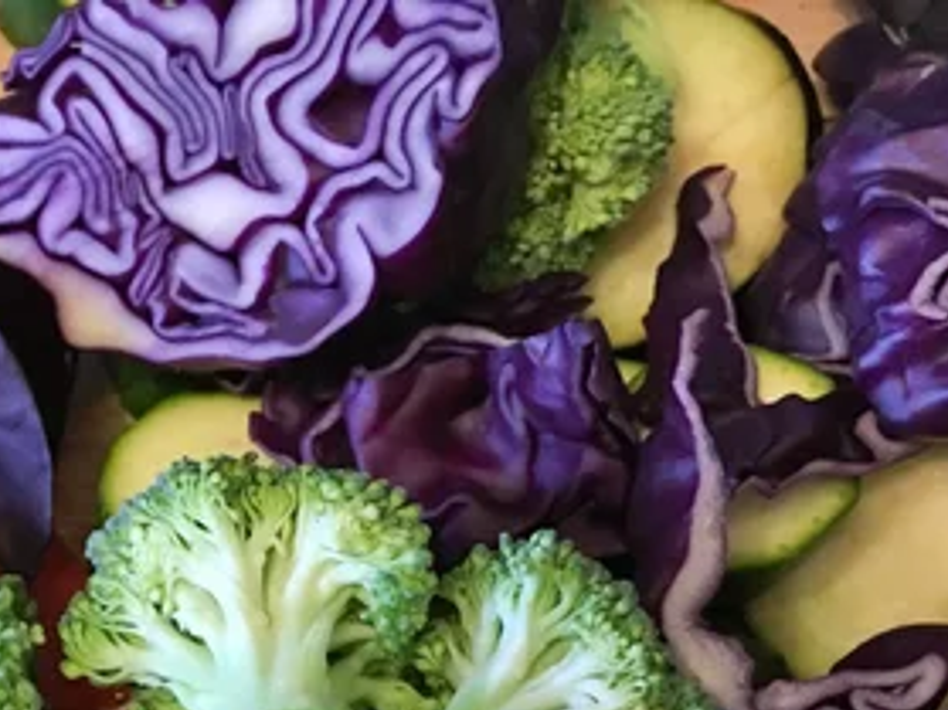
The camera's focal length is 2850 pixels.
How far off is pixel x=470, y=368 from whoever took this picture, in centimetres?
42.2 centimeters
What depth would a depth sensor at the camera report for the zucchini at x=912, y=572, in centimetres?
42.7 centimeters
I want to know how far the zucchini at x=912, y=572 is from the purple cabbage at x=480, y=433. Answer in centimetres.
6.9 centimeters
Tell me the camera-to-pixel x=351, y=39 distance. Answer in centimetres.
41.7 centimeters
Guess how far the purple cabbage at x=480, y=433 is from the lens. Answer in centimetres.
41.9 centimeters
